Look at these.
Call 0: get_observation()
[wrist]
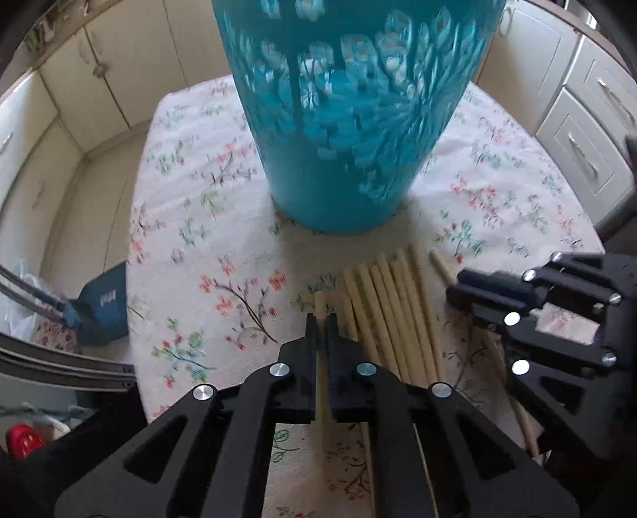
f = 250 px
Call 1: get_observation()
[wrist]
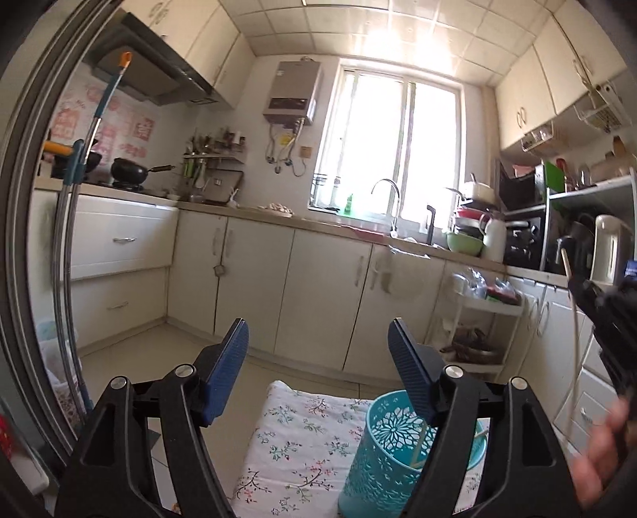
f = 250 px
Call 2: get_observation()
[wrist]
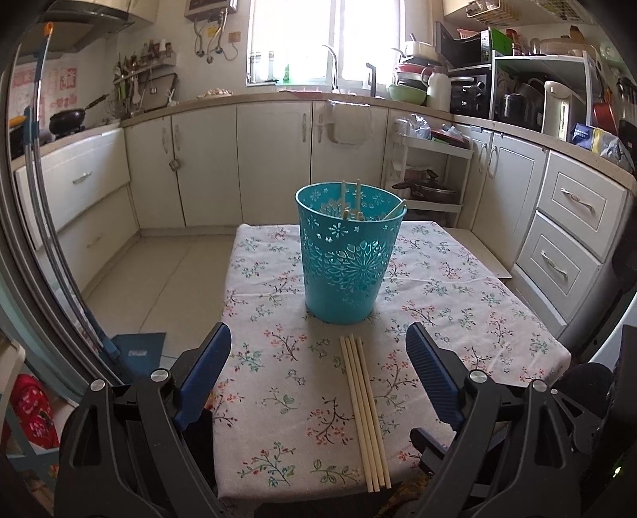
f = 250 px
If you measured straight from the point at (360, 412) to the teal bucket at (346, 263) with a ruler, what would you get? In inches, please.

Somewhere around 6.2 inches.

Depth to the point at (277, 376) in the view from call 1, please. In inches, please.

I'd say 44.1 inches.

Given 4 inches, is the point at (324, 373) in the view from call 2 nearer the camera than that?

No

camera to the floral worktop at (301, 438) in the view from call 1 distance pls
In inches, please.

Somewhere near 11.9 inches.

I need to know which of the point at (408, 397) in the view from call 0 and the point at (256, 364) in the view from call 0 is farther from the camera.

The point at (256, 364) in the view from call 0, it's more distant.

